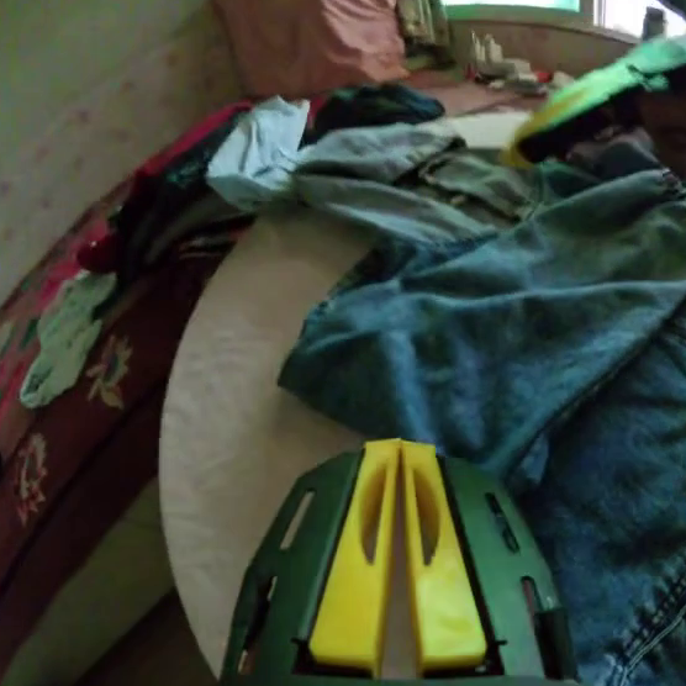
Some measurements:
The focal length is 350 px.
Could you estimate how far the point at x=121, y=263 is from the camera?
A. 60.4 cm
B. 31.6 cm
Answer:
A
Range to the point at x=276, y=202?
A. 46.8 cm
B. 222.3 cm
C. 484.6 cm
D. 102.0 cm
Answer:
A
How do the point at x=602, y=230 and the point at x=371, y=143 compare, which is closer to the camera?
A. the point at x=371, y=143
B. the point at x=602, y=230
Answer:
B
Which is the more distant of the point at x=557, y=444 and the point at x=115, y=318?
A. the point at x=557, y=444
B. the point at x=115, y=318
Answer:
B
